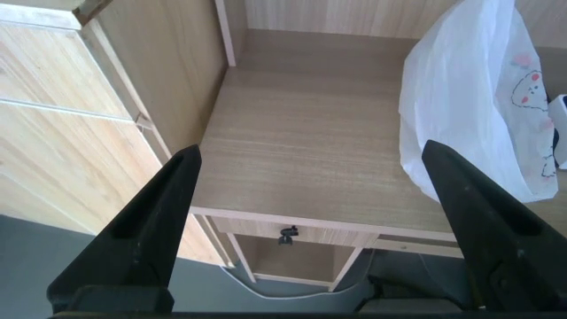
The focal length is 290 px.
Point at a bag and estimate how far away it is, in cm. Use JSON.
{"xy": [473, 97], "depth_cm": 35.3}
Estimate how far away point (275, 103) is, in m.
0.54
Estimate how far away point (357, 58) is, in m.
0.61
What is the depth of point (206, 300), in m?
1.01
